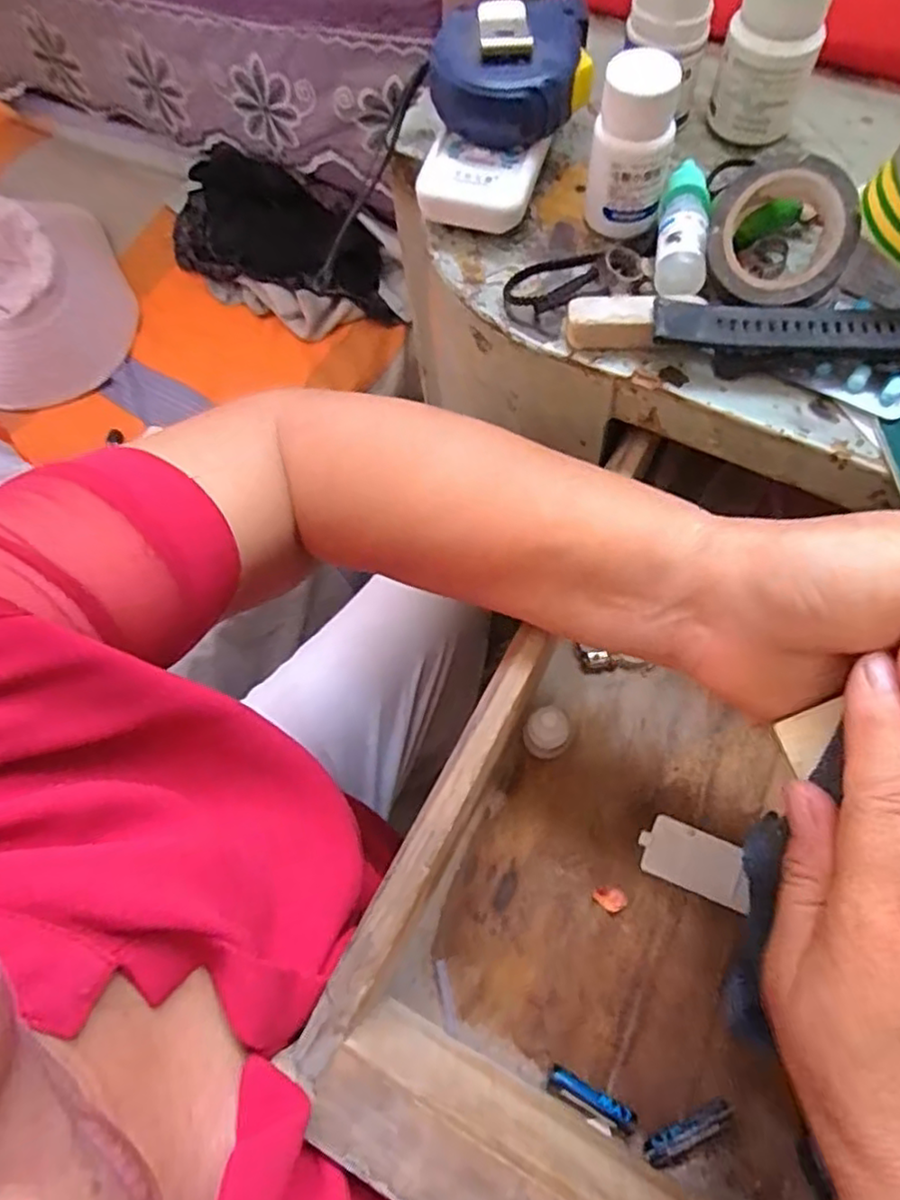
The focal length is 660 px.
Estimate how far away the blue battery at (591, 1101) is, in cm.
30.0
